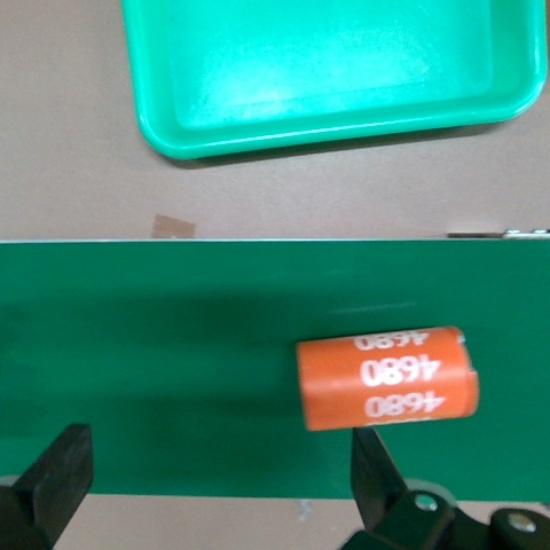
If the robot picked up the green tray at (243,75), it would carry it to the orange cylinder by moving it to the right in the frame.
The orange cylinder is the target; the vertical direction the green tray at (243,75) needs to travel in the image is down.
